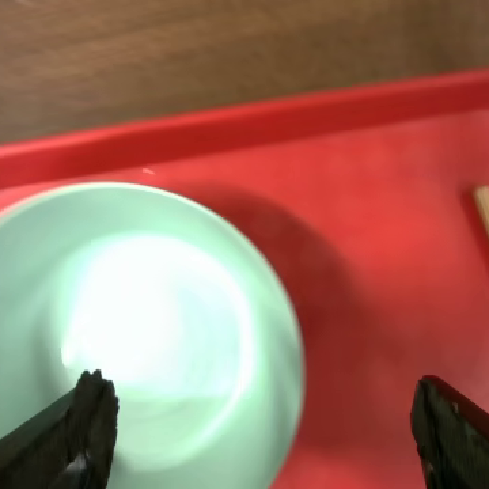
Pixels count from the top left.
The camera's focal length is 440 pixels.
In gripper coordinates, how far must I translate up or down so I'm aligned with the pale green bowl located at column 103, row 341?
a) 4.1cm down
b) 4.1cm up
a

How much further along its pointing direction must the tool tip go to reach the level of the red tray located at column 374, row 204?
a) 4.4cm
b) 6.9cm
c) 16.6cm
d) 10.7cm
d

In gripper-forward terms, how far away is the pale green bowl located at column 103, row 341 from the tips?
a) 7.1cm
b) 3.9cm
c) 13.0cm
a

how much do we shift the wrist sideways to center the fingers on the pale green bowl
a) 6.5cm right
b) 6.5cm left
b

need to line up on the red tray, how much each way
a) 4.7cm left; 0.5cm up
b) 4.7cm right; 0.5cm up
b

